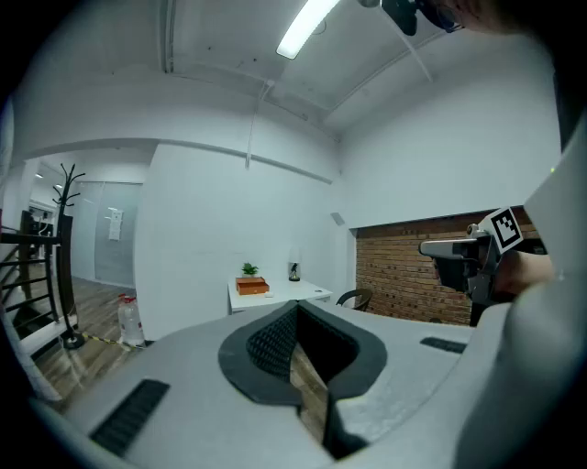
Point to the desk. (x=281, y=294)
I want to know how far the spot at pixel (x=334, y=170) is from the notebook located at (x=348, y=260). not in this picture
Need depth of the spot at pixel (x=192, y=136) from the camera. around 3.6 ft
